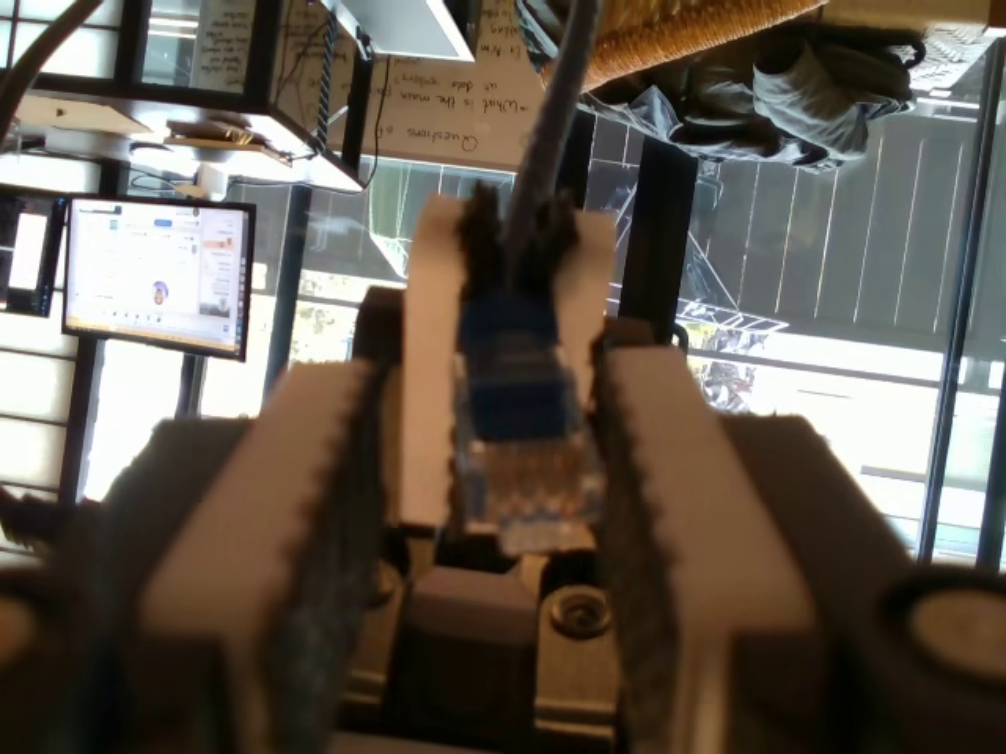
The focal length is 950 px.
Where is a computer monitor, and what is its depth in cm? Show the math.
Pixel: (159, 270)
Edges: (153, 343), (162, 202)
Apparent size = sqrt((162 - 153)^2 + (343 - 202)^2) = 141 px
Physical size: about 32.5 cm
Distance from the camera = focal length * physical size / apparent size = 950 * 32.5 / 141 = 219.0 cm
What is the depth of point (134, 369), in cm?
274.2
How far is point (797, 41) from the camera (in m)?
1.768
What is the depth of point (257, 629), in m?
0.068
